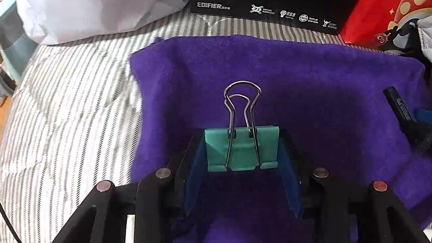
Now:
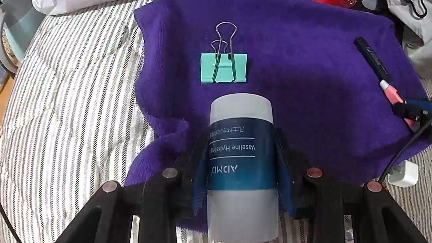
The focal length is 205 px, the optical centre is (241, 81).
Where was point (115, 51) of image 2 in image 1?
[110, 104]
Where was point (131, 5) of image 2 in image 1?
[130, 41]
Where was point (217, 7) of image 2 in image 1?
[232, 57]
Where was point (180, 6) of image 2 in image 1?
[186, 54]
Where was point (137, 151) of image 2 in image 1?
hidden
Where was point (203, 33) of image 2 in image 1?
[214, 91]
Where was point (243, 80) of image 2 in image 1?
hidden
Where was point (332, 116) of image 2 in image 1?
hidden
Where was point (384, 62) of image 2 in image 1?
[412, 112]
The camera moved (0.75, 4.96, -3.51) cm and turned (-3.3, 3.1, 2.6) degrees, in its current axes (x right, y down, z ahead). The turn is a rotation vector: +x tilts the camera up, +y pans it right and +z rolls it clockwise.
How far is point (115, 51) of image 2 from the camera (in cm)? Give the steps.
Match in image 1: (110, 104)
Lens distortion: too large to triangulate
Depth by eye ~ 18.9 cm
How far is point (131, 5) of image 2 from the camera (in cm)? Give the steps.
Match in image 1: (130, 41)
Lens distortion: too large to triangulate
Depth by eye ~ 22.8 cm
